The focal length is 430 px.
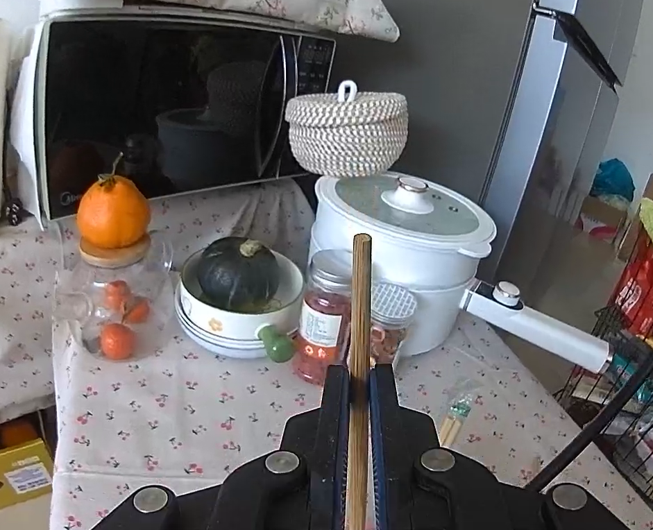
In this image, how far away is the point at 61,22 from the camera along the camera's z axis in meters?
0.34

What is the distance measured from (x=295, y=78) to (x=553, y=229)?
83.0cm

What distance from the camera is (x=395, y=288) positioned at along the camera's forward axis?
1.520 ft

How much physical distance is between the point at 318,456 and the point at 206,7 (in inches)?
21.74

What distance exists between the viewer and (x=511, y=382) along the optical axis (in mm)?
529

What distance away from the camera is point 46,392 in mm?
522

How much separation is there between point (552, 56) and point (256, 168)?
1.705ft

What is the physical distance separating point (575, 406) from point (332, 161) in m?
0.56

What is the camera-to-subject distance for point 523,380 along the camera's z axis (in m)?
0.54

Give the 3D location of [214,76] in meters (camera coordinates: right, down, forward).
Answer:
(-0.157, -0.256, 0.529)

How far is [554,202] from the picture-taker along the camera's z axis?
0.91 meters

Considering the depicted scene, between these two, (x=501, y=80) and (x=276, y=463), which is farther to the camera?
(x=501, y=80)

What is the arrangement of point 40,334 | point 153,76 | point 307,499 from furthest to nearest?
1. point 40,334
2. point 153,76
3. point 307,499

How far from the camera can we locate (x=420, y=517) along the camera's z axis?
2.56 inches

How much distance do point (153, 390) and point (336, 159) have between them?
0.36 meters

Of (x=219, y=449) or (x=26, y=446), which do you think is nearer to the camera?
(x=219, y=449)

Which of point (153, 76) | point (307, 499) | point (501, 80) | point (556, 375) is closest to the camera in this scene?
point (307, 499)

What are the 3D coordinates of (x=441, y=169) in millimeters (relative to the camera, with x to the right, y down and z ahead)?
(213, -179, 761)

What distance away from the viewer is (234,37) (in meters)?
0.51

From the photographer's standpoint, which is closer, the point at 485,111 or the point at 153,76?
the point at 153,76

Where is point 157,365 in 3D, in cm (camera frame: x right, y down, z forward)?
(-19.4, 11.4, 45.2)

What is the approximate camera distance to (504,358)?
57.6 cm

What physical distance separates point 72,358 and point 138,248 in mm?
160
